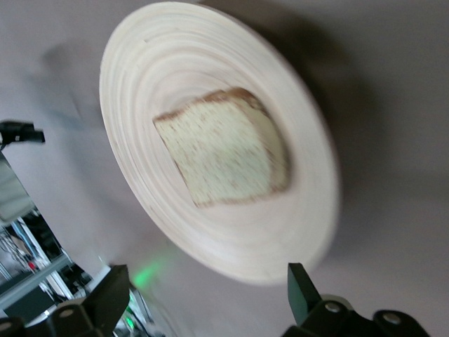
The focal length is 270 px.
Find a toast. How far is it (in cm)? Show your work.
Position in the image: (224, 147)
Endpoints: (202, 97), (249, 201)
Span in pixels = √((249 − 202)² + (201 − 97)²) = 114 px
Real span ≈ 11.0 cm
Distance = focal length × real span / span in pixels = 270 × 11.0 / 114 = 26.1 cm
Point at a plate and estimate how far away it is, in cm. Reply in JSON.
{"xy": [161, 63], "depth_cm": 26.5}
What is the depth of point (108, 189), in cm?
56.0
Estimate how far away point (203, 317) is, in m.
0.571
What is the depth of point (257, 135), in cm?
23.0
